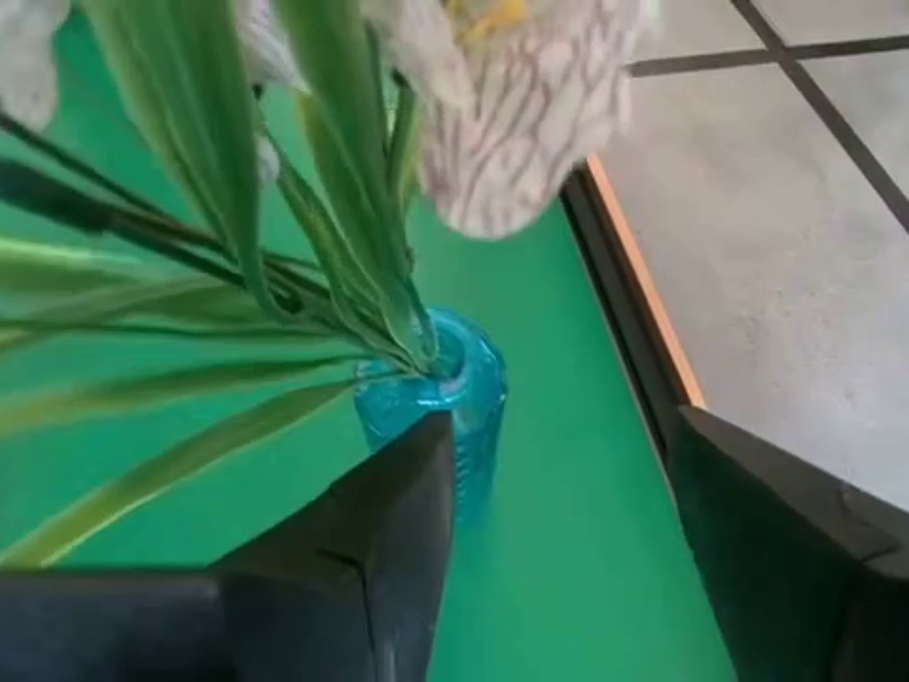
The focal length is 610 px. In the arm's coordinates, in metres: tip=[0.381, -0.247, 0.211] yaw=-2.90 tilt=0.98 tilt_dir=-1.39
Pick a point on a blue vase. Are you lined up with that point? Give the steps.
Blue vase: pixel (464, 391)
Where the gripper would land if lowered vertically: (477, 637)
Gap right in the picture ~ -0.013 m
Gap up in the picture ~ 0.051 m
Picture right, in the arm's axes = (cos(yaw), sin(yaw)) = (cos(-2.90), sin(-2.90)) = (-0.971, -0.239)
Picture up, in the arm's axes = (-sin(yaw), cos(yaw)) = (0.239, -0.971)
Move = gap right * picture right + gap up * picture up = -0.013 * (-0.971, -0.239) + 0.051 * (0.239, -0.971) = (0.025, -0.046) m
Target = tip + move = (0.381, -0.247) + (0.025, -0.046) = (0.406, -0.293) m
Length of the move = sqrt(0.025**2 + (-0.046)**2) = 0.052 m
Lined up (within 0.02 m)? 0.052 >= 0.02, so no
